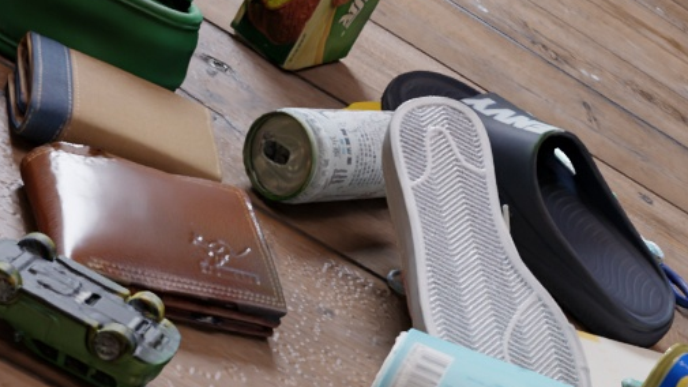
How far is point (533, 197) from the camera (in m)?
0.85
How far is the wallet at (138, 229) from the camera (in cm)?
62.2
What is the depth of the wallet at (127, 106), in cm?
70.4
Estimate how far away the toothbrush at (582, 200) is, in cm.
106.4
